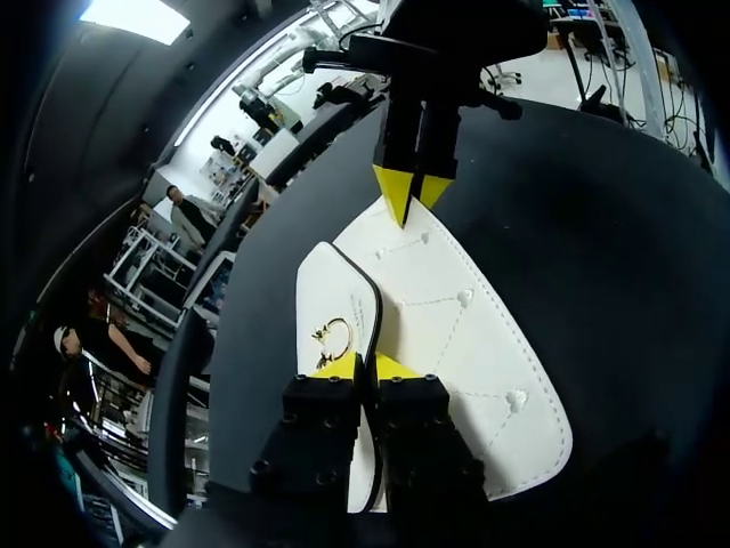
Q1. How far does the surface at (519,102) lie from the point of view of this shot in m? No need to be exact.
A1. 0.2 metres

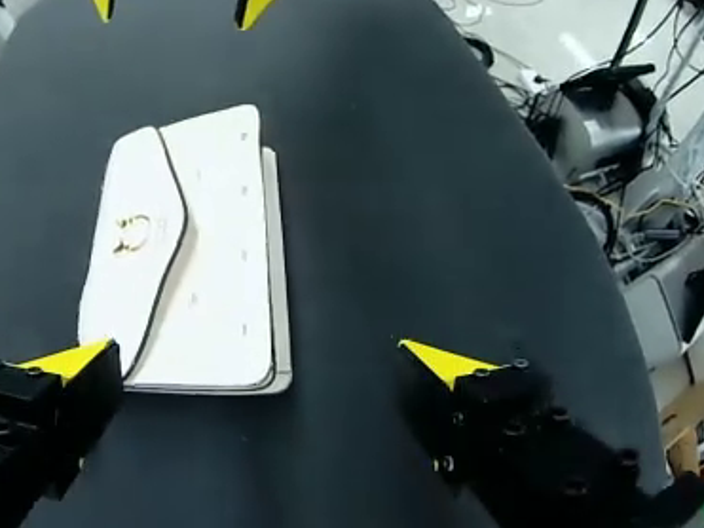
Q2. How far does the bag at (190,251) lie from the point of view of this shot in m? No need to be exact.
A2. 0.2 metres

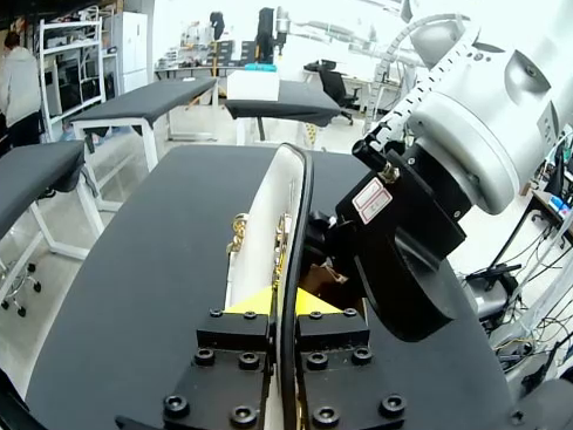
Q3. How far does the surface at (349,8) lie from the point of view of this shot in m? No need to be exact.
A3. 4.0 metres

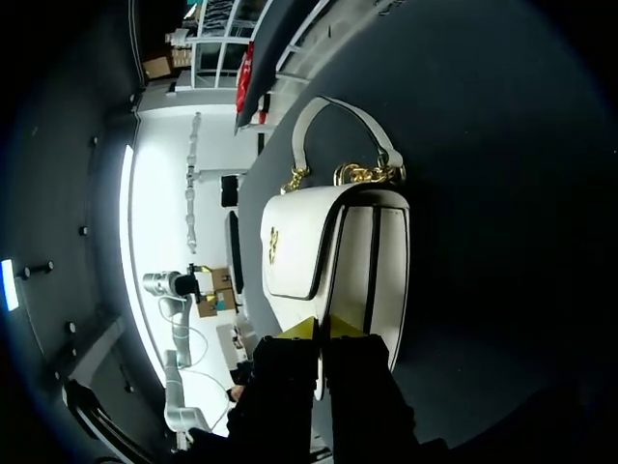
Q4. How far does the surface at (470,252) lie from the point of view of this shot in m? No need to be exact.
A4. 0.1 metres

